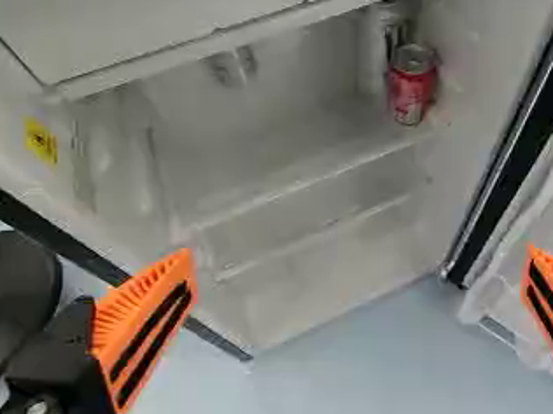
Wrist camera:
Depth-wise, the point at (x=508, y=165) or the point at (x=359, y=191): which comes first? point at (x=508, y=165)
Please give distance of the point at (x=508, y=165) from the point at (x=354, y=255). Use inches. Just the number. 18
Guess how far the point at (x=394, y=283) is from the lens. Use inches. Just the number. 34
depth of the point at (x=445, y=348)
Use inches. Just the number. 31
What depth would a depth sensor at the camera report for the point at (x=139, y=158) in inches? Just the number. 21
